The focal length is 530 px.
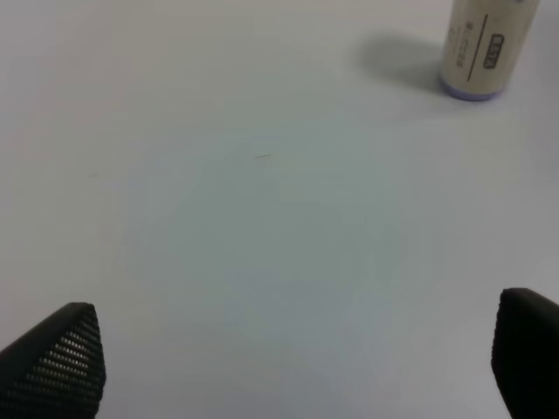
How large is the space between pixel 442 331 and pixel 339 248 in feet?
0.309

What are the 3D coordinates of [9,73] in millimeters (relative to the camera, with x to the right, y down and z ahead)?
(-270, -136, 533)

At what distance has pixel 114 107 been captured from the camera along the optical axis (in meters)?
0.501

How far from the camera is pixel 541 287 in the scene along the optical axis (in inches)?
15.08

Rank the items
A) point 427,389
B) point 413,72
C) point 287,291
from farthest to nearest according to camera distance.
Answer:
point 413,72
point 287,291
point 427,389

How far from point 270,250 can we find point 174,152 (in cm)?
13.2

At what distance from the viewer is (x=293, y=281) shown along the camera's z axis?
0.394 m

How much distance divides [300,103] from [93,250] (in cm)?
22.4

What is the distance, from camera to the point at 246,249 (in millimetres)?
411

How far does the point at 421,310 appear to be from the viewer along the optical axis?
37.7 cm

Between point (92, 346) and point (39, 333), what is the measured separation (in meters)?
0.016

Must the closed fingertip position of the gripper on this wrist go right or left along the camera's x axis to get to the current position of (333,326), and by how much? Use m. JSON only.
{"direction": "right", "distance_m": 0.032}

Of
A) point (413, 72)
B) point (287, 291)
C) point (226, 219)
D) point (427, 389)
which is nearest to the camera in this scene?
point (427, 389)

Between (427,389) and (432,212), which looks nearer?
(427,389)

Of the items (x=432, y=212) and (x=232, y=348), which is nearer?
(x=232, y=348)

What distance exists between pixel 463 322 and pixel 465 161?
144mm

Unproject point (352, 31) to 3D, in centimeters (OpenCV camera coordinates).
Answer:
(7.2, -18.3, 54.7)

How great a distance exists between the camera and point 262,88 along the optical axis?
50.7cm

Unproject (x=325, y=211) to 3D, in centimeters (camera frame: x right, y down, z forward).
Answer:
(3.5, 0.1, 42.7)

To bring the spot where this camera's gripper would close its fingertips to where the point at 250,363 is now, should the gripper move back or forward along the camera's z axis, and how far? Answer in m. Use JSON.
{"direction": "forward", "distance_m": 0.241}

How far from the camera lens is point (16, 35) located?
566 millimetres

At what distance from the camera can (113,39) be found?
55.6 centimetres

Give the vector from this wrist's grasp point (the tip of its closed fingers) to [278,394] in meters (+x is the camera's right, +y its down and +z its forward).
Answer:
(-0.006, 0.092, 0.229)

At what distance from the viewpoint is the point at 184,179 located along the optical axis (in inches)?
17.75

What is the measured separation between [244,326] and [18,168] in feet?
0.818

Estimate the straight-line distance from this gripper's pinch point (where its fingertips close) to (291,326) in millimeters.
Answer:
260

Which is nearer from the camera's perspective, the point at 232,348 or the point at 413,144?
the point at 232,348
